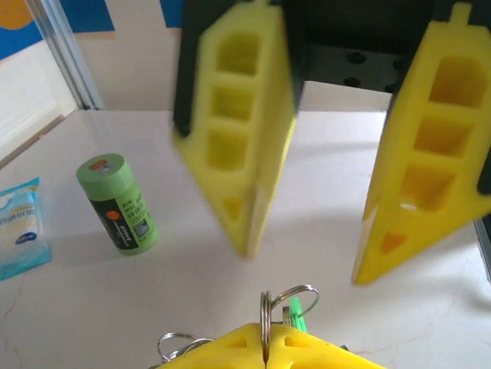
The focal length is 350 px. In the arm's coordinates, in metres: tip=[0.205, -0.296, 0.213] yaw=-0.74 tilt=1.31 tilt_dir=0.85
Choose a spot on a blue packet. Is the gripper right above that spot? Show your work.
Blue packet: pixel (13, 245)
Going straight down, the gripper lands: below the picture
Error right in the picture ≈ -0.327 m
Error up in the picture ≈ 0.246 m
Picture right, in the arm's axes = (cos(yaw), sin(yaw)) = (cos(-0.74), sin(-0.74)) = (0.738, -0.674)
Picture up, in the arm's axes = (-sin(yaw), cos(yaw)) = (0.674, 0.738)
Move = error right × picture right + error up × picture up = -0.327 × (0.738, -0.674) + 0.246 × (0.674, 0.738) = (-0.076, 0.402) m
New position = tip + move = (0.205, -0.296) + (-0.076, 0.402) = (0.129, 0.106) m
Distance to move = √((-0.076)² + 0.402²) = 0.409 m
Lined up (within 0.02 m)? 0.409 ≥ 0.02, so no
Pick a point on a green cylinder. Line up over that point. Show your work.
Green cylinder: pixel (106, 178)
Going straight down, the gripper lands: below the picture
Error right in the picture ≈ -0.164 m
Error up in the picture ≈ 0.228 m
Picture right, in the arm's axes = (cos(yaw), sin(yaw)) = (cos(-0.74), sin(-0.74)) = (0.738, -0.674)
Picture up, in the arm's axes = (-sin(yaw), cos(yaw)) = (0.674, 0.738)
Move = error right × picture right + error up × picture up = -0.164 × (0.738, -0.674) + 0.228 × (0.674, 0.738) = (0.033, 0.279) m
New position = tip + move = (0.205, -0.296) + (0.033, 0.279) = (0.238, -0.017) m
Distance to move = √(0.033² + 0.279²) = 0.281 m
Lined up to begin with (within 0.02 m)? 0.281 ≥ 0.02, so no
